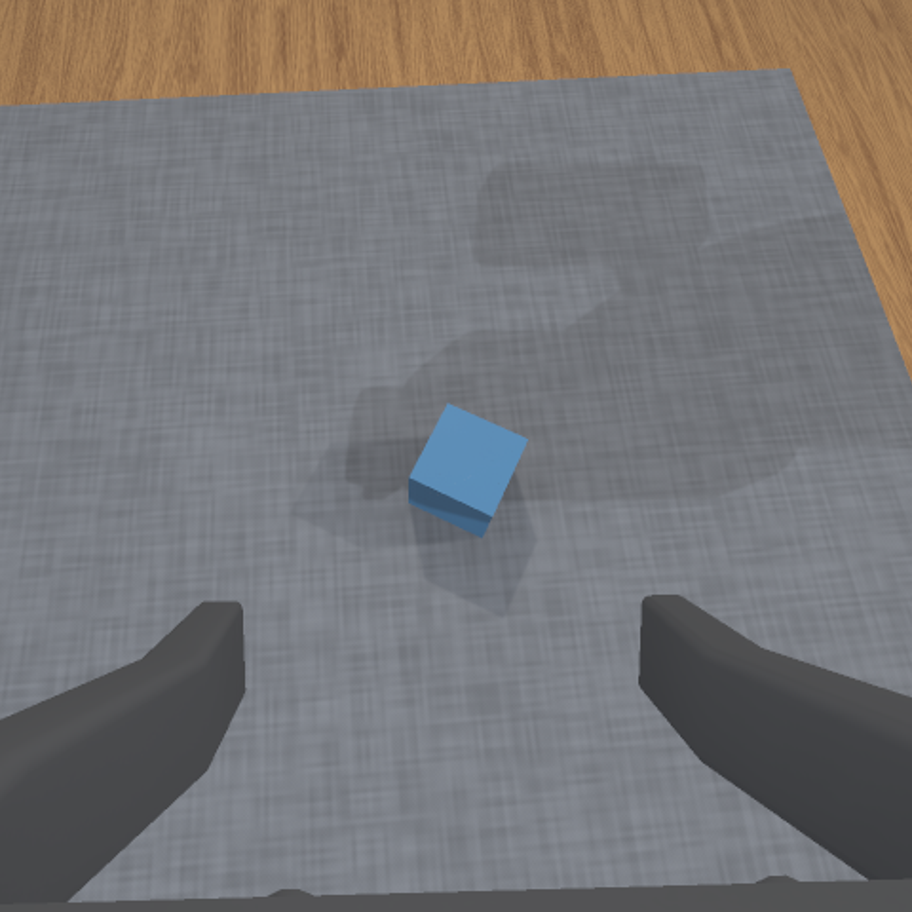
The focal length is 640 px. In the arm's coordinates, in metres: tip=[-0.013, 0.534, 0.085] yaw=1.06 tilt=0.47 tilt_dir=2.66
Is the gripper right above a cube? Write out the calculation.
Cube: pixel (464, 470)
Where the gripper would land: (426, 669)
Gap right in the picture ≈ 0.015 m
Gap up in the picture ≈ 0.065 m
Picture right, in the arm's axes = (cos(yaw), sin(yaw)) = (cos(1.06), sin(1.06)) = (0.489, 0.872)
Picture up, in the arm's axes = (-sin(yaw), cos(yaw)) = (-0.872, 0.489)
Move = gap right × picture right + gap up × picture up = 0.015 × (0.489, 0.872) + 0.065 × (-0.872, 0.489) = (-0.049, 0.045) m
Target = tip + move = (-0.013, 0.534) + (-0.049, 0.045) = (-0.062, 0.579) m
Length of the move = √((-0.049)² + 0.045²) = 0.067 m
Lined up (within 0.02 m)? 0.067 ≥ 0.02, so no
